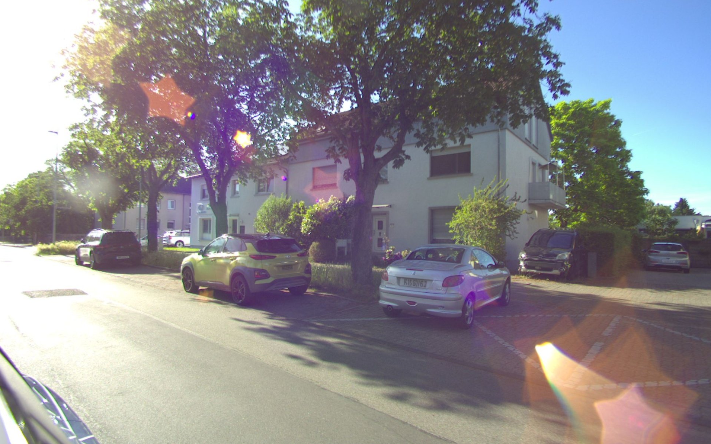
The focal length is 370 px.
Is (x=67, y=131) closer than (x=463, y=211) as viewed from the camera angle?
No

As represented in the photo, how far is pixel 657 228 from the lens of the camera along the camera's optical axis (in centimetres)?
3096

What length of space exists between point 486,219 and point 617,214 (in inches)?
745

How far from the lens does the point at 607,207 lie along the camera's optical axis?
28.6 meters

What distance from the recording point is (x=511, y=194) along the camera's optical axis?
53.9 ft

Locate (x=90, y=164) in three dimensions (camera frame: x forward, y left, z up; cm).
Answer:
(2331, 1683, 354)

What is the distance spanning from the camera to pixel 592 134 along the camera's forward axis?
26.9 meters

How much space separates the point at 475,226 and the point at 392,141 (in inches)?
271

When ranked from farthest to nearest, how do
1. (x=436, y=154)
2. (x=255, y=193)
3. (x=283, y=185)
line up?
1. (x=255, y=193)
2. (x=283, y=185)
3. (x=436, y=154)

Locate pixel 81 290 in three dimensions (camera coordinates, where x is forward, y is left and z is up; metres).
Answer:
(9.68, 7.23, -1.75)

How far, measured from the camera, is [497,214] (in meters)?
14.5

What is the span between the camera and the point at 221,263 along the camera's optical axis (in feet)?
28.6

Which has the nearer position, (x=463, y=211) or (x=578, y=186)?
(x=463, y=211)

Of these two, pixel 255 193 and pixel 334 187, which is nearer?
pixel 334 187

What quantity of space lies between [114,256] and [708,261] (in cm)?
3095

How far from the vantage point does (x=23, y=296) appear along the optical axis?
8589 millimetres

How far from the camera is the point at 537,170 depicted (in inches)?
803

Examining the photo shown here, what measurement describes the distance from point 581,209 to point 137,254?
31.1 m

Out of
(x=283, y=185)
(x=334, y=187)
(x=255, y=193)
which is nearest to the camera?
(x=334, y=187)

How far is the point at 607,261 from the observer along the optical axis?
44.9 feet

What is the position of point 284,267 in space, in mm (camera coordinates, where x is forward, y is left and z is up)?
(8304, 1593, -999)

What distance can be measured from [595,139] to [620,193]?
4.47 meters

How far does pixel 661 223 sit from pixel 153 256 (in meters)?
36.7
